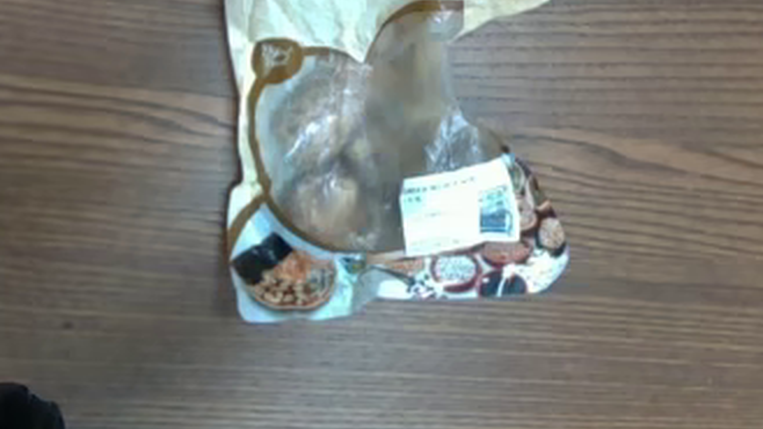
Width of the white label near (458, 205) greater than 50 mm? no
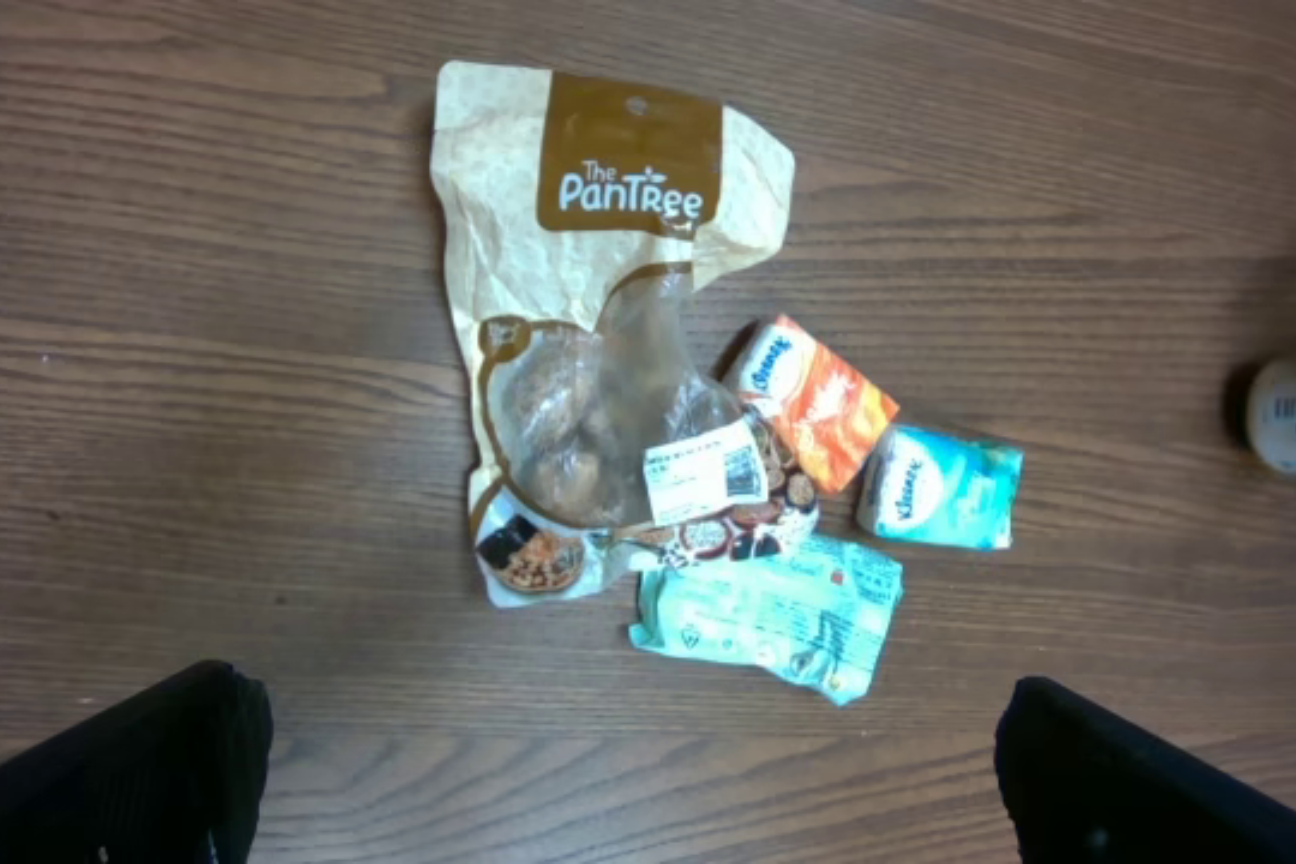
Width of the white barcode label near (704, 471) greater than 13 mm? yes
